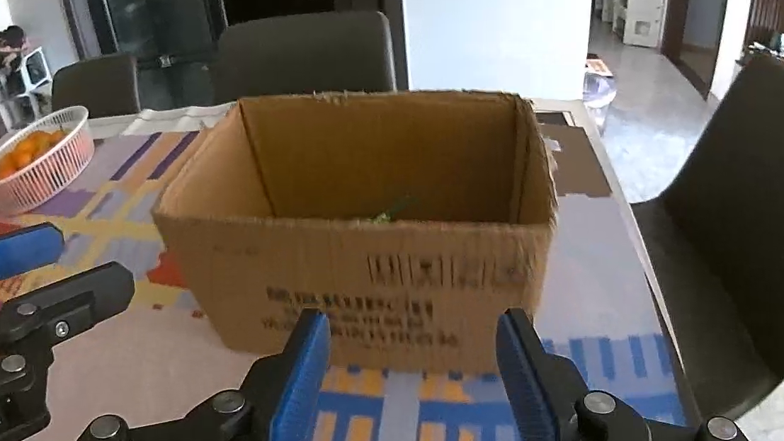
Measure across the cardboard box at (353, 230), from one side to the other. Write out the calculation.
Actual span: about 20.1 cm
Opposite edges: (351, 364), (356, 94)
Span in pixels = sqrt((356 - 351)^2 + (364 - 94)^2) = 270 px
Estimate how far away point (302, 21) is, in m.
0.76
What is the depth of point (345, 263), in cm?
22.5
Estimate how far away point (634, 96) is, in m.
2.33
